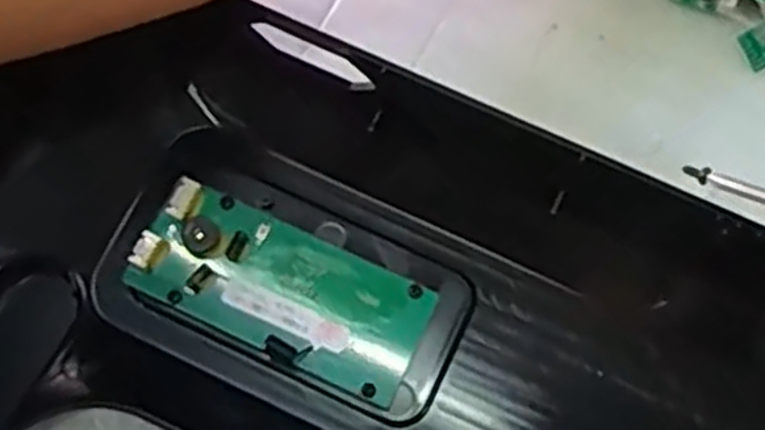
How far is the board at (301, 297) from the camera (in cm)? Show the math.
Edges: (127, 261), (420, 401)
Physical span ≈ 12.0 cm
Apparent span = √((420 - 127)² + (401 - 261)²) = 325 px
Focal length ≈ 920 px
Distance = focal length × physical span / apparent span = 920 × 12.0 / 325 = 34.0 cm
